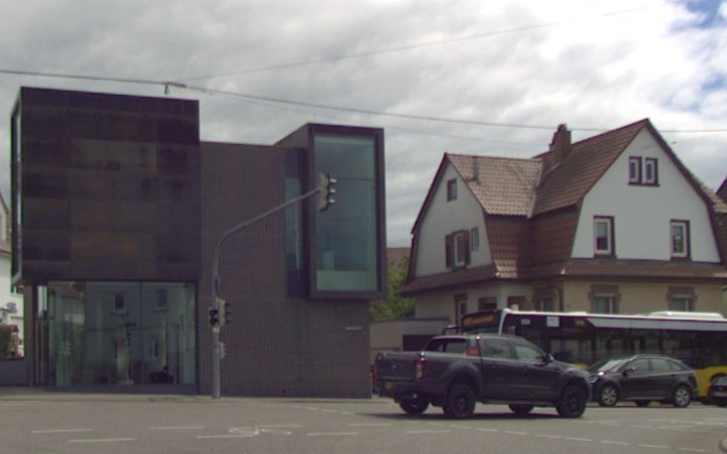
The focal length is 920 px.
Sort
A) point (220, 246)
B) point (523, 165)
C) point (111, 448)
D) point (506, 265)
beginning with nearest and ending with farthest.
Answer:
point (111, 448) < point (220, 246) < point (506, 265) < point (523, 165)

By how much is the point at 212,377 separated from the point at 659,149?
20920 mm

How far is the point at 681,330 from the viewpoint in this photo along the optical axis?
32377mm

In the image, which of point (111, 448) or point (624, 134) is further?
point (624, 134)

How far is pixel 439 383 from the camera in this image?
20.0 metres

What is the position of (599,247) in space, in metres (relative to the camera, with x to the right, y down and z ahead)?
(9.82, 0.96, 41.43)

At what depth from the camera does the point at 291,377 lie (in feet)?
107

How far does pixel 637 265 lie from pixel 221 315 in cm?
1810

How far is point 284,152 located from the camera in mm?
33821

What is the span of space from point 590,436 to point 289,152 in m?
18.5

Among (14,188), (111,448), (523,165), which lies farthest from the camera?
(523,165)

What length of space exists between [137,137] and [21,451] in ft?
66.1

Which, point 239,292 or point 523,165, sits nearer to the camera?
point 239,292

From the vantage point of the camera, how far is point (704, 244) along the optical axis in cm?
4111

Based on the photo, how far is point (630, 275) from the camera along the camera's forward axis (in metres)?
38.8

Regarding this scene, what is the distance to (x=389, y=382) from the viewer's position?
62.8ft

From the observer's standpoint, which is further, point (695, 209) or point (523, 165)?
point (523, 165)

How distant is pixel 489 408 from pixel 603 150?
2302 cm

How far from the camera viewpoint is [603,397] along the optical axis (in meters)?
26.9

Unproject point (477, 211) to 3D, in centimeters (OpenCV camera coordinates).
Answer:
(466, -56, 4069)

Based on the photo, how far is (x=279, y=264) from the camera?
33.1 meters

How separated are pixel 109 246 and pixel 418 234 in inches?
730

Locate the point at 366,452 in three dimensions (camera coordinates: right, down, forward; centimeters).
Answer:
(4, 315, 1320)
